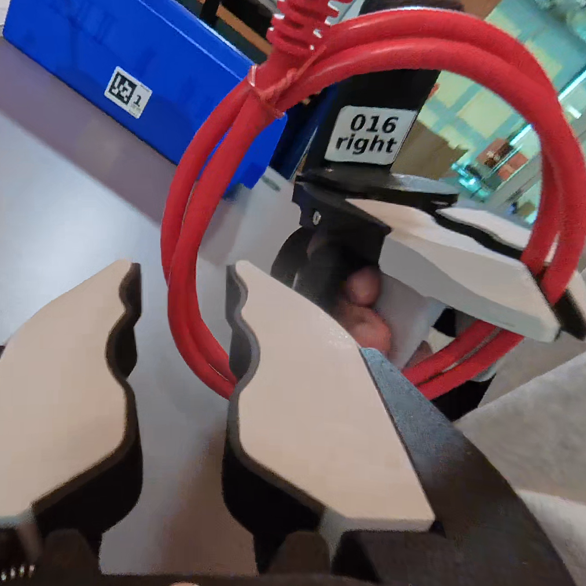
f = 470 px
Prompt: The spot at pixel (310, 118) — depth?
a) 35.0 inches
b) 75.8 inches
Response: b

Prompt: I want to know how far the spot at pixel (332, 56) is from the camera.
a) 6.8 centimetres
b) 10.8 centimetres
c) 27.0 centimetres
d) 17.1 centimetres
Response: b

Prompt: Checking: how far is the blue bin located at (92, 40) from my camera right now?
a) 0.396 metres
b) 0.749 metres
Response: a

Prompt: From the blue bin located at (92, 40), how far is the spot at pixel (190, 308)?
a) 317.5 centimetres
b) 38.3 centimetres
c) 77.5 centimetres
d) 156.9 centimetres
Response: b

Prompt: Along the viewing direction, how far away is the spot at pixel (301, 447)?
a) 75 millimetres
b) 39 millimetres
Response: a

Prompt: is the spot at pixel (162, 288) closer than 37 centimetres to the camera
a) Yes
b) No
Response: a

